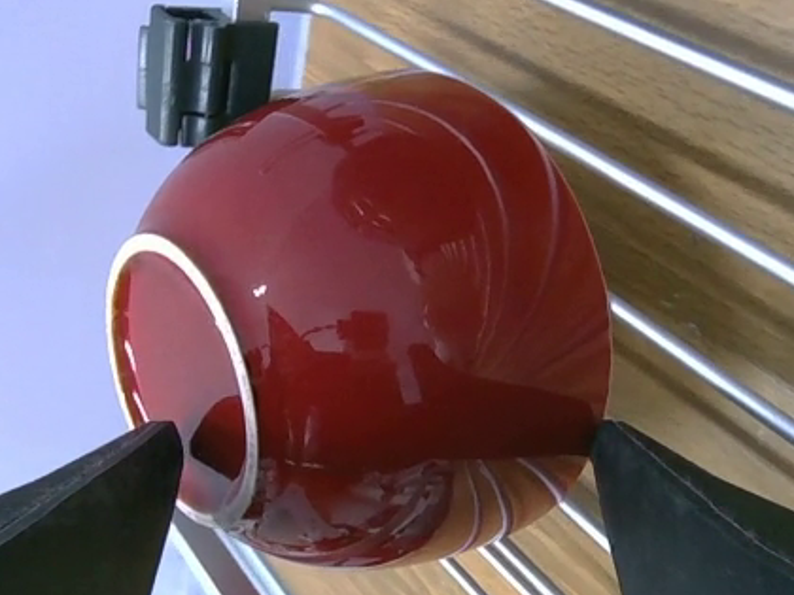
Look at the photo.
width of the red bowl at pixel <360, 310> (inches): 4.1
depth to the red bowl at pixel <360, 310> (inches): 4.8
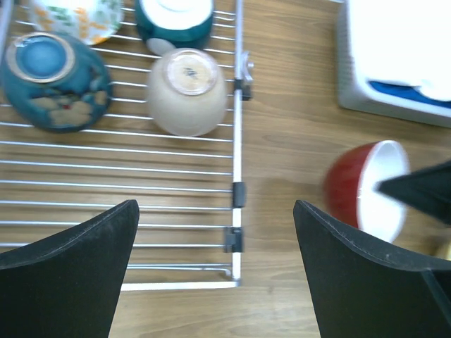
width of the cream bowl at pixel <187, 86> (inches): 3.8
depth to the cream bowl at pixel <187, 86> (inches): 12.7
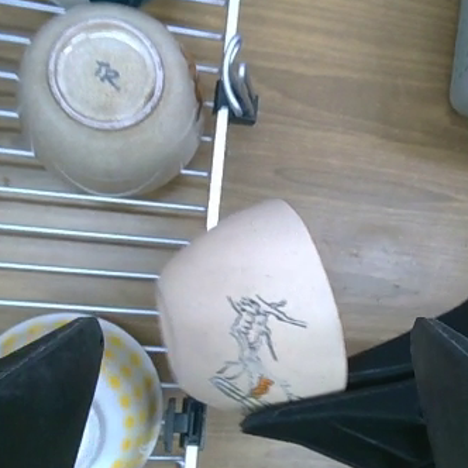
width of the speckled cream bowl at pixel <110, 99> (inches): 4.0
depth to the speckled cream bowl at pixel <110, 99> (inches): 11.7
